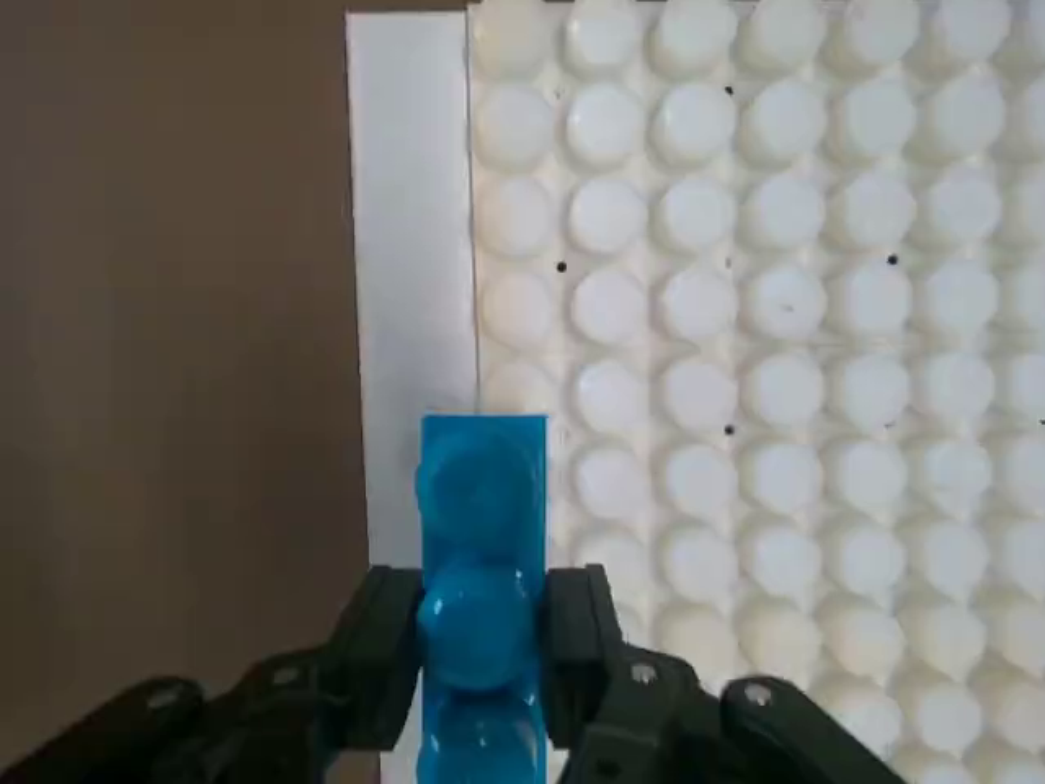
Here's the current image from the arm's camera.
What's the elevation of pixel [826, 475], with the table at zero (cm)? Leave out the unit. 1.9
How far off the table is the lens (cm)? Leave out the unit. 24.7
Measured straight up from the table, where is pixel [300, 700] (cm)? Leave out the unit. 15.5
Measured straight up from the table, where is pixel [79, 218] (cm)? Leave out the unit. 0.0
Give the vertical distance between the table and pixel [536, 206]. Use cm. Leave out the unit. 2.5
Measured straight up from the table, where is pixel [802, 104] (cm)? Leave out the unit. 2.3
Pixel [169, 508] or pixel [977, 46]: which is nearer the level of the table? pixel [169, 508]
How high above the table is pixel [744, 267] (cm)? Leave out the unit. 1.6
